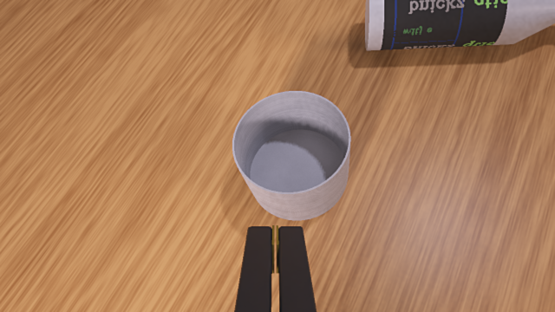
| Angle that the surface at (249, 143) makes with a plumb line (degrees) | 1° |
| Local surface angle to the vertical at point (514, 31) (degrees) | 6° |
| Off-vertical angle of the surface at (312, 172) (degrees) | 90° |
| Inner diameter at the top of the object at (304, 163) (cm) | 10cm |
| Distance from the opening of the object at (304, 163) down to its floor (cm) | 7cm |
